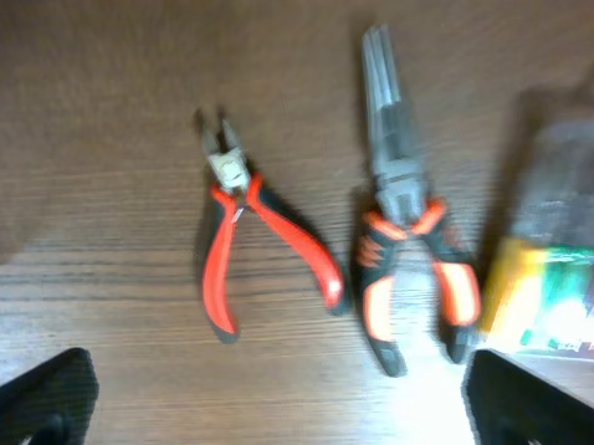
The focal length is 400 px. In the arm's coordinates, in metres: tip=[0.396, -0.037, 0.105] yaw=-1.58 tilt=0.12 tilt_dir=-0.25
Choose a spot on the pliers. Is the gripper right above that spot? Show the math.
Pliers: at (239, 190)
Going straight down, the gripper lands at: (273, 233)
Offset right in the image ≈ -0.015 m
Offset up in the image ≈ 0.021 m
Image right, in the arm's axes = (cos(yaw), sin(yaw)) = (cos(-1.58), sin(-1.58)) = (-0.009, -1.000)
Image up, in the arm's axes = (-sin(yaw), cos(yaw)) = (1.000, -0.009)
Move = offset right × image right + offset up × image up = -0.015 × (-0.009, -1.000) + 0.021 × (1.000, -0.009) = (0.021, 0.015) m
New position = tip + move = (0.396, -0.037) + (0.021, 0.015) = (0.417, -0.022) m
Distance to move = √(0.021² + 0.015²) = 0.026 m
Lined up (within 0.02 m)? 0.026 ≥ 0.02, so no
